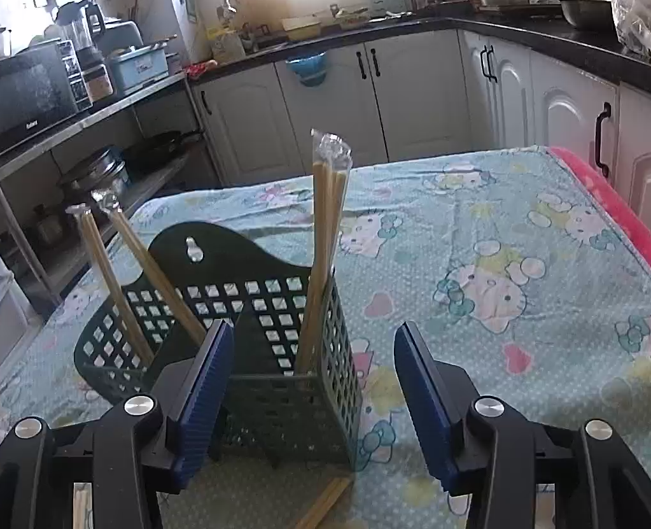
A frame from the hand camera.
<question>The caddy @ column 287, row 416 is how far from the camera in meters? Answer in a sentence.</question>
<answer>The caddy @ column 287, row 416 appears at a camera distance of 0.212m.</answer>
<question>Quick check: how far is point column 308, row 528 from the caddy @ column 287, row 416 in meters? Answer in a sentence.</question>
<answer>The direct distance between point column 308, row 528 and the caddy @ column 287, row 416 works out to 0.082m.</answer>
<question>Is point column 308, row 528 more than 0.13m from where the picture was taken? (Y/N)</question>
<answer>Y.</answer>
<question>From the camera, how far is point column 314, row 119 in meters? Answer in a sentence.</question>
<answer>Judging by eye, point column 314, row 119 is 1.695m from the camera.</answer>
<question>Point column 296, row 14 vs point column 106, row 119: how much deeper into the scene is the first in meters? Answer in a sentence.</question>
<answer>With point column 106, row 119 set to zero depth, point column 296, row 14 sits at 0.306m.</answer>
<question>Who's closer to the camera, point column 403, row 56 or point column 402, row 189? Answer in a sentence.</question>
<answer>Of point column 402, row 189 and point column 403, row 56, the one nearer the lens is point column 402, row 189.</answer>
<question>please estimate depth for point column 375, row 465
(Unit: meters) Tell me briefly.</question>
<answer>Point column 375, row 465 is at a depth of 0.240m.</answer>
